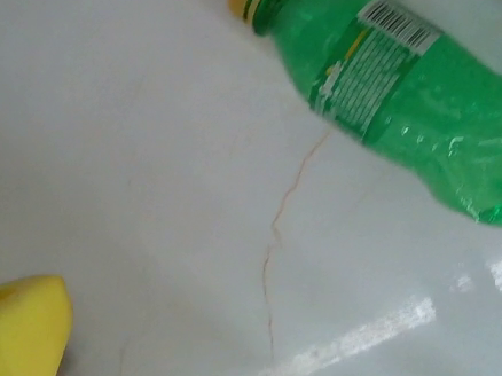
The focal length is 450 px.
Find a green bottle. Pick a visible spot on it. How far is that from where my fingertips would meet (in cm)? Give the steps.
Where the fingertips would meet: pixel (288, 299), depth ≈ 9.4 cm
Green bottle: pixel (422, 104), depth ≈ 17.0 cm
Forward = object depth - fingertip depth = 17.0 - 9.4 = 7.6 cm
Right of the fingertips ≈ 5.2 cm
Down from the fingertips ≈ -4.6 cm
Total distance = sqrt(forward^2 + right^2 + down^2) = sqrt(7.6^2 + 5.2^2 + (-4.6)^2) = 10.3 cm
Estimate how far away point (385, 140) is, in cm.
18.0
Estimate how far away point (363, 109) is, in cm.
17.8
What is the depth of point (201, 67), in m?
0.249
